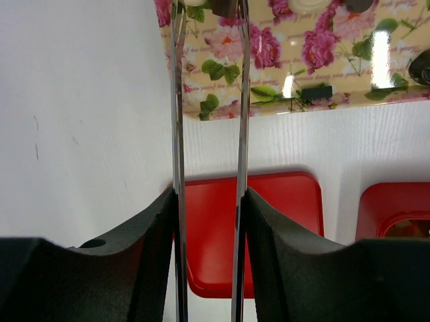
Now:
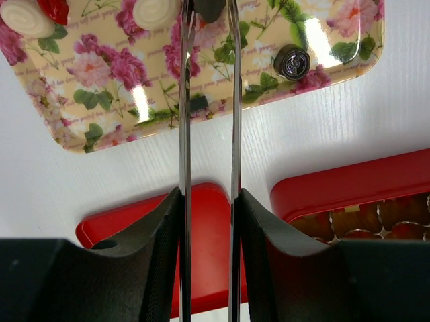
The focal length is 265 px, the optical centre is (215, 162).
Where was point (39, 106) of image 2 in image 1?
[171, 69]
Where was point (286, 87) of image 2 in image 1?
[417, 91]
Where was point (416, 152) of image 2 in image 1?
out of view
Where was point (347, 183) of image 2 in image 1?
out of view
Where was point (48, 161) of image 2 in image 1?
[156, 123]
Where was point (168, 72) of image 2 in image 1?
[302, 57]
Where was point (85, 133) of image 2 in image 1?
[201, 102]
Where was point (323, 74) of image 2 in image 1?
out of view
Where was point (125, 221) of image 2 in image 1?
[210, 194]
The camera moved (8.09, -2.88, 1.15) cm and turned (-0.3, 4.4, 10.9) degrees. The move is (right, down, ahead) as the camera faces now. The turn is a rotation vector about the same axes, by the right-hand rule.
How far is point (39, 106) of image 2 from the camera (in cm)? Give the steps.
Match in image 1: (171, 69)
Lens distortion: small
With the camera's turn undone = (171, 69) rotated by (0.3, -4.4, -10.9) degrees = (132, 78)
Disparity in x = 132 − 39 = 93 px
Pixels from centre = 132 − 215 = -83 px
Depth = (focal length × move right − pixels from centre × move ahead) ÷ disparity = (265 × 8.09 − (-83) × 1.15) ÷ 93 = (2143.85 − (-95.45)) ÷ 93 = 2239.3 ÷ 93 = 24.1 cm
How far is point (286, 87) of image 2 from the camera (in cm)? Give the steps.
Match in image 1: (417, 91)
Lens distortion: small
With the camera's turn undone = (417, 91) rotated by (0.3, -4.4, -10.9) degrees = (371, 60)
Disparity in x = 371 − 286 = 85 px
Pixels from centre = 371 − 215 = 156 px
Depth = (focal length × move right − pixels from centre × move ahead) ÷ disparity = (265 × 8.09 − 156 × 1.15) ÷ 85 = (2143.85 − 179.4) ÷ 85 = 1964.45 ÷ 85 = 23.1 cm
